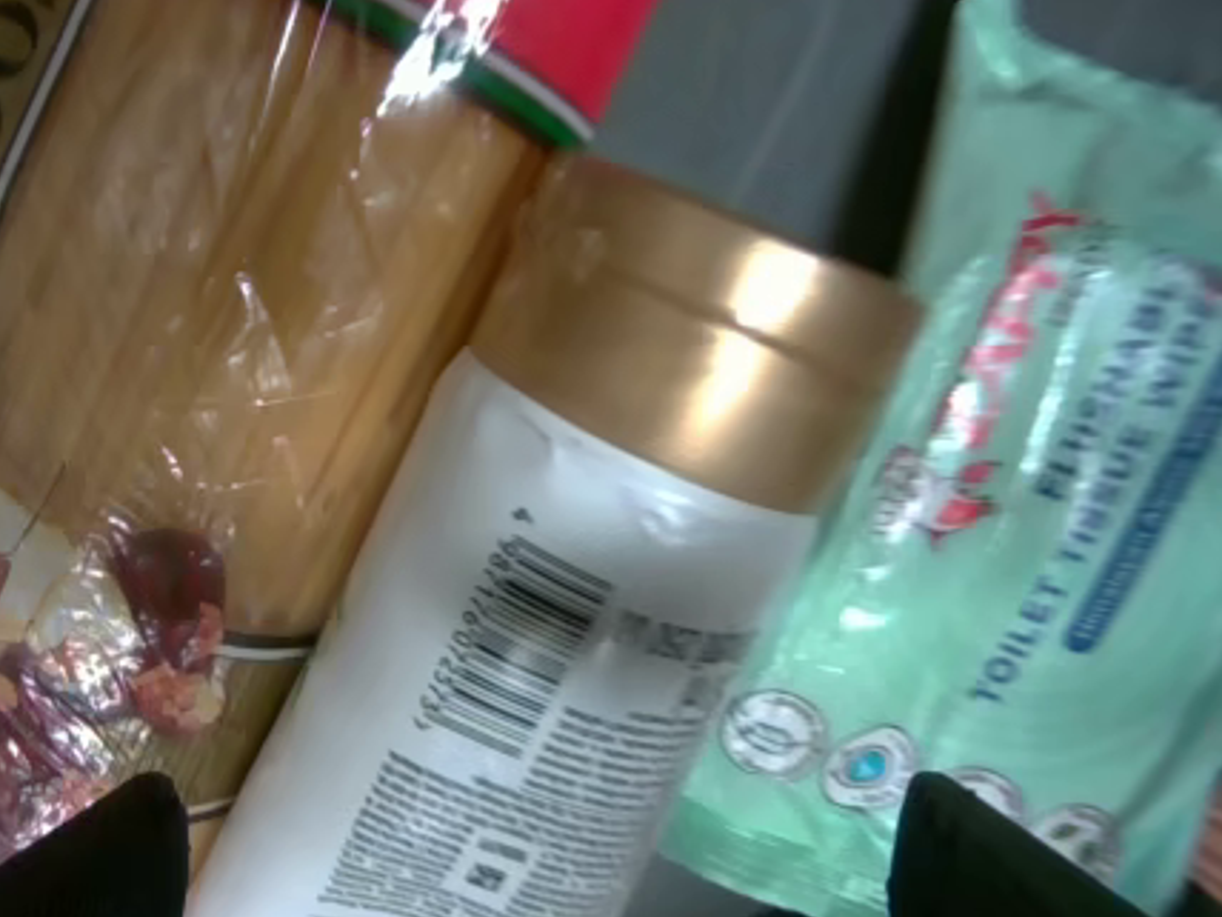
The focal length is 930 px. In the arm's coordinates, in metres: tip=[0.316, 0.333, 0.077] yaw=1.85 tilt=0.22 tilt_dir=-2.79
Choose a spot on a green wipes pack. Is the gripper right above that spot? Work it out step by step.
Green wipes pack: at (1152, 449)
Going straight down, the gripper lands at: (517, 739)
Error right in the picture ≈ 0.080 m
Error up in the picture ≈ 0.034 m
Picture right, in the arm's axes = (cos(yaw), sin(yaw)) = (cos(1.85), sin(1.85)) = (-0.276, 0.961)
Picture up, in the arm's axes = (-sin(yaw), cos(yaw)) = (-0.961, -0.276)
Move = error right × picture right + error up × picture up = 0.080 × (-0.276, 0.961) + 0.034 × (-0.961, -0.276) = (-0.055, 0.067) m
Goal = tip + move = (0.316, 0.333) + (-0.055, 0.067) = (0.261, 0.400) m
Length of the move = √((-0.055)² + 0.067²) = 0.087 m
Lined up (within 0.02 m)? 0.087 ≥ 0.02, so no
